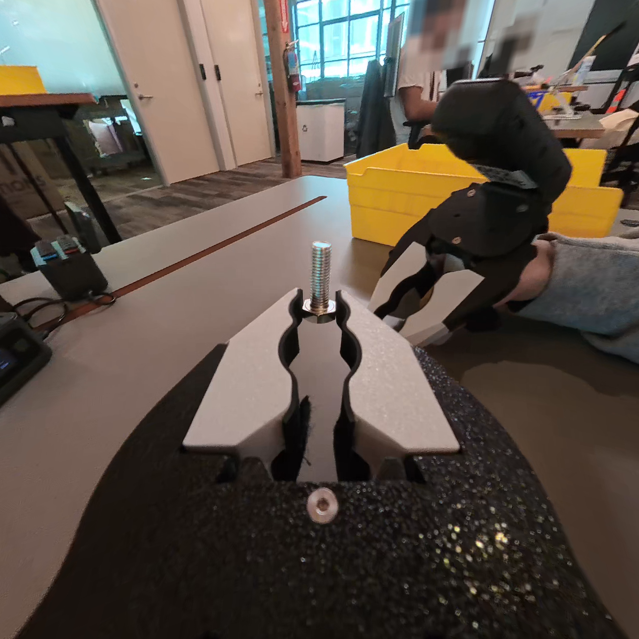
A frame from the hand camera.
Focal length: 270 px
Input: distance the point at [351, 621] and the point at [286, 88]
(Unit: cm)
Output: The distance is about 391.4 centimeters.
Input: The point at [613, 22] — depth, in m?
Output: Roughly 3.130 meters from the viewpoint.
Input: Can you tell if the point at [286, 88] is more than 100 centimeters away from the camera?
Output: Yep.
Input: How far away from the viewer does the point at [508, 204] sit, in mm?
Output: Around 185 millimeters.
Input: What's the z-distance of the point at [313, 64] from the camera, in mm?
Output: The depth is 4848 millimeters.
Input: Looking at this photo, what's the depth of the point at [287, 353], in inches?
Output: Roughly 3.9 inches.
